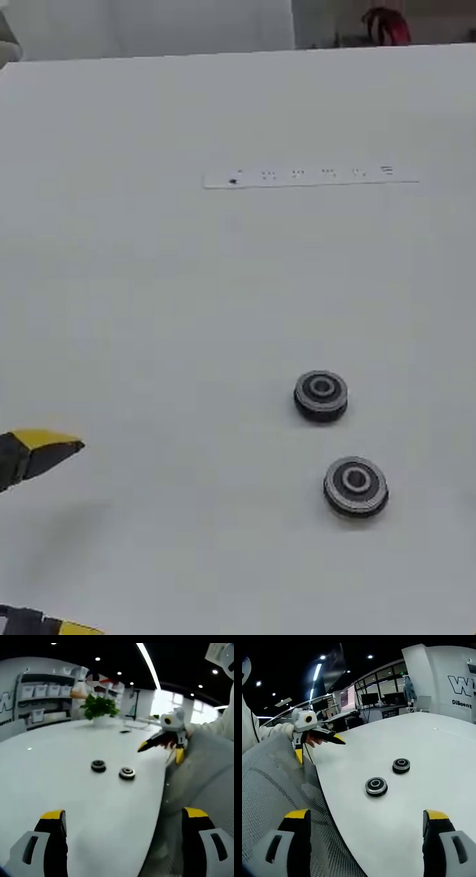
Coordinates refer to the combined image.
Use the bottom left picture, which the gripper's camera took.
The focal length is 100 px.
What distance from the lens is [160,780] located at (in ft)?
0.916

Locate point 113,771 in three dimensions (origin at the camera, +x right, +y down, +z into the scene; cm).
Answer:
(-0.9, 3.4, 29.6)

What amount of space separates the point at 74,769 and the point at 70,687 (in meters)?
2.496

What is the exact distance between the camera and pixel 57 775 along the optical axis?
9.76 inches

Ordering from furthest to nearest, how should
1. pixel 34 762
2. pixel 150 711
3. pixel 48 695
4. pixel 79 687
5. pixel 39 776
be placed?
1. pixel 150 711
2. pixel 48 695
3. pixel 79 687
4. pixel 34 762
5. pixel 39 776

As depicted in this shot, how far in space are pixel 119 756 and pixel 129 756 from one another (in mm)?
41

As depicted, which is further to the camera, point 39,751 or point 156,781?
point 39,751

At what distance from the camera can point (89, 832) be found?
13.1cm

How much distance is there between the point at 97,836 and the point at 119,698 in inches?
196.50

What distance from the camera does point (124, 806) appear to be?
190mm

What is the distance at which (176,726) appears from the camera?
0.275 meters

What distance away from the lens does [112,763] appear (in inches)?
13.22

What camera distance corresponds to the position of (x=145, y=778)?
279mm

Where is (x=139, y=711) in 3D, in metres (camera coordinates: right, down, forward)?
(1.119, -2.442, 4.772)

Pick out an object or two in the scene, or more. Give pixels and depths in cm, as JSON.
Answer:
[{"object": "leafy plant", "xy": [99, 706], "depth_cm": 78.5}]

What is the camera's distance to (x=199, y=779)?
16.8 cm

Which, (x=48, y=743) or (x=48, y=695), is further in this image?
(x=48, y=695)

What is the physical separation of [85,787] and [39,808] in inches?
4.77
